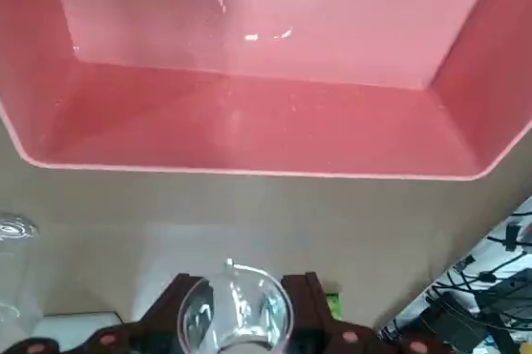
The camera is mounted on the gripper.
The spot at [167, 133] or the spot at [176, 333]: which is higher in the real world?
spot at [176, 333]
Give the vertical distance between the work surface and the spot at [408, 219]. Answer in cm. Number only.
0.0
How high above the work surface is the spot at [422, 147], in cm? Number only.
7.4
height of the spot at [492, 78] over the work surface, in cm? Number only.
5.6
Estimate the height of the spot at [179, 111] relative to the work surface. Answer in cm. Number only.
5.0
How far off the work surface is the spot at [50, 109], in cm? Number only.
6.5
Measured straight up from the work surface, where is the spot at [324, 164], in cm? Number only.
9.5
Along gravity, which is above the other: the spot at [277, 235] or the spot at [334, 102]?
spot at [334, 102]
